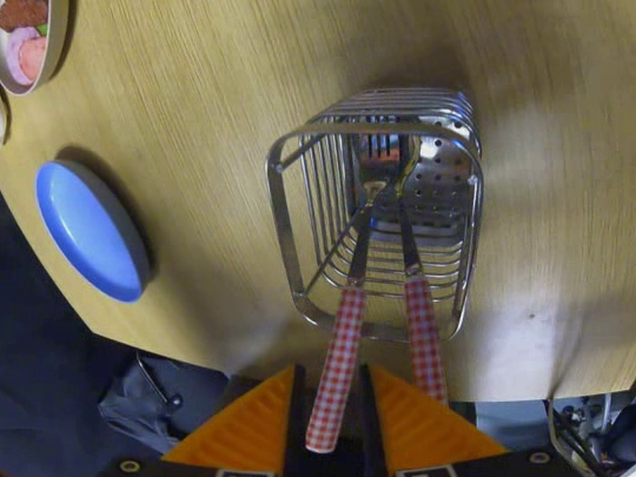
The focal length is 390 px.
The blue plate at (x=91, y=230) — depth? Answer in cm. 41.6 cm
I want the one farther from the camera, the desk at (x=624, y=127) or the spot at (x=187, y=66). the spot at (x=187, y=66)
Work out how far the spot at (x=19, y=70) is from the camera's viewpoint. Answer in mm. 295 mm
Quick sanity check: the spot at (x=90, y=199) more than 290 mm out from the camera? yes
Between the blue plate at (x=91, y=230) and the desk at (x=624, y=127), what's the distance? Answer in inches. 20.5 in
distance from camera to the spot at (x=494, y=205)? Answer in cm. 21.8 cm
